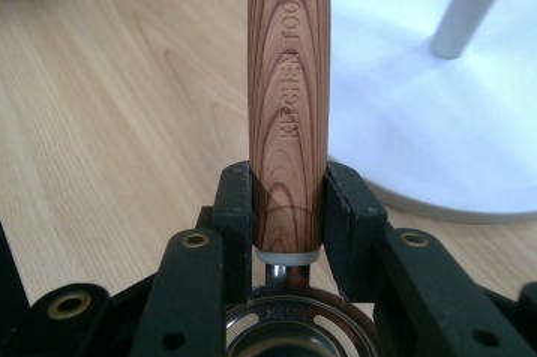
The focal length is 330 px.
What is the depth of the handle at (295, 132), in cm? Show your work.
Physical size ≈ 2.2 cm
Edges: (249, 132), (326, 132)
Size in pixels = 326 − 249 = 77 px
Depth = focal length × physical size / size in pixels = 330 × 2.2 / 77 = 9.4 cm
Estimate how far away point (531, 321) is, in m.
0.057
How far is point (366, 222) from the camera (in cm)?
7.4
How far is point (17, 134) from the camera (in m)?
0.191
